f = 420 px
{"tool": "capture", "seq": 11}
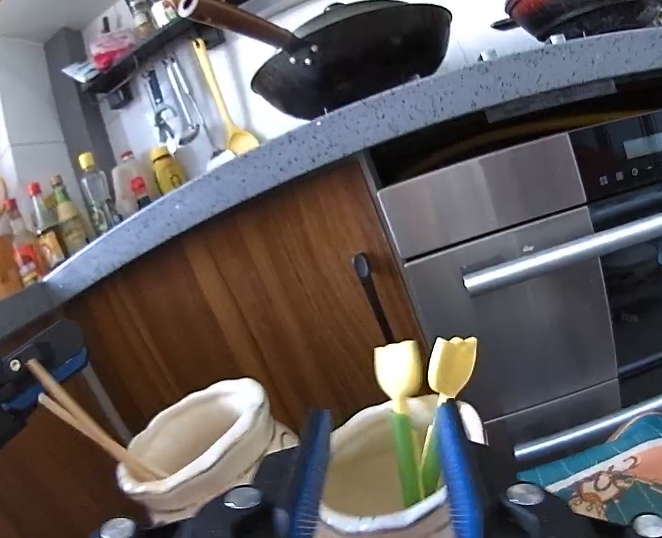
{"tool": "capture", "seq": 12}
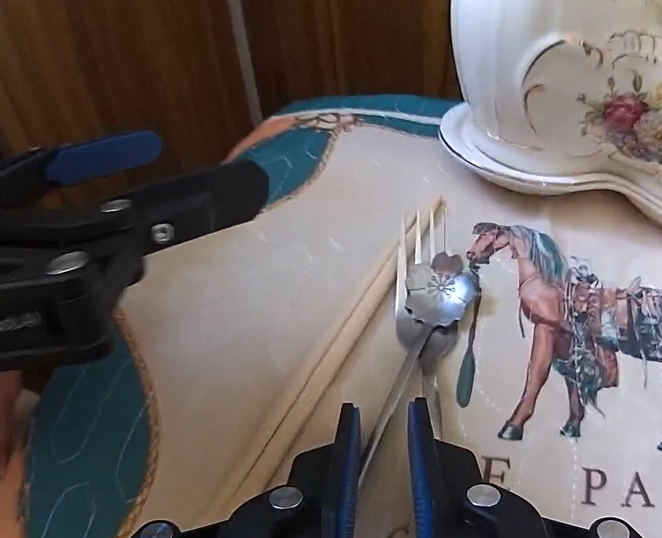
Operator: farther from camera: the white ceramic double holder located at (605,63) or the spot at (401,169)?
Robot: the spot at (401,169)
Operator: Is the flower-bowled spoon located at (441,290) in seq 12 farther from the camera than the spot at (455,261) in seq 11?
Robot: no
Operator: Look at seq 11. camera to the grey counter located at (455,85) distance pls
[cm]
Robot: 34.0 centimetres
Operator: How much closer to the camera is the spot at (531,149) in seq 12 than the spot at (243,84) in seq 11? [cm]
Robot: 78.3 centimetres
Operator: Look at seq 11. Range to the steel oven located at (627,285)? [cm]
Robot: 37.4 centimetres
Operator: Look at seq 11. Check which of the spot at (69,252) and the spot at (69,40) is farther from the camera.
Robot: the spot at (69,40)
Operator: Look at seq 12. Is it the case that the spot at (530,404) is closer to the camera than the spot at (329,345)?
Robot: yes
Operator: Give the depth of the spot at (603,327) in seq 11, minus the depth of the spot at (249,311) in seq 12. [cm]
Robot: 22.0 centimetres
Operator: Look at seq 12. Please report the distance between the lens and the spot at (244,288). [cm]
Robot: 18.0 centimetres
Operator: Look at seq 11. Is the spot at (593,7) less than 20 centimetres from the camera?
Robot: no
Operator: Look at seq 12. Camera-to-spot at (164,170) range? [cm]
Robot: 48.0 centimetres
